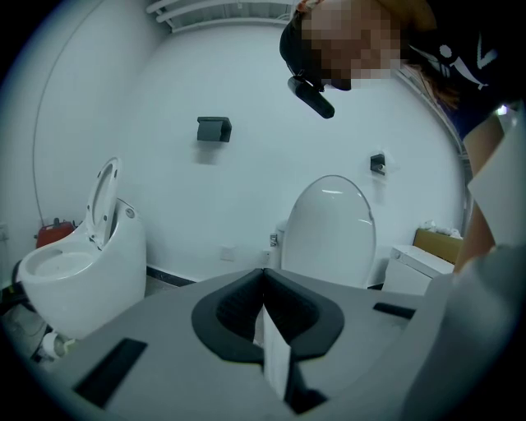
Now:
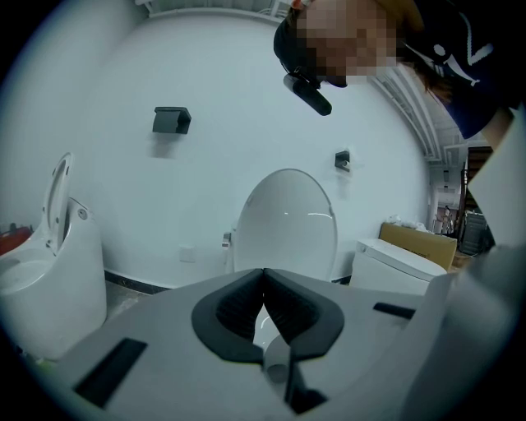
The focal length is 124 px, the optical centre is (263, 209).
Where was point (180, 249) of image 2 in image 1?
[221, 248]
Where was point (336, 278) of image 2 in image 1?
[370, 285]
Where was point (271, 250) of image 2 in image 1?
[315, 252]
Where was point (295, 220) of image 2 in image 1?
[337, 224]
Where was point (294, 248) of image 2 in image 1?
[336, 251]
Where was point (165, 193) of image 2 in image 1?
[209, 196]
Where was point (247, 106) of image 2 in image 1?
[283, 113]
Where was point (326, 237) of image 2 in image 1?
[365, 241]
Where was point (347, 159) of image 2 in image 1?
[382, 163]
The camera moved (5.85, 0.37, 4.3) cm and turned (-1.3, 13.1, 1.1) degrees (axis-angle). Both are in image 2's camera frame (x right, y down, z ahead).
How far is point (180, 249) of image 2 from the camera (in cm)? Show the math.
Match in image 1: (221, 248)
Lens distortion: too large to triangulate
Depth by eye ~ 61.6 cm
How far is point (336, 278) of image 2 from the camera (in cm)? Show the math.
Match in image 1: (370, 285)
Lens distortion: too large to triangulate
Depth by eye ~ 98.2 cm
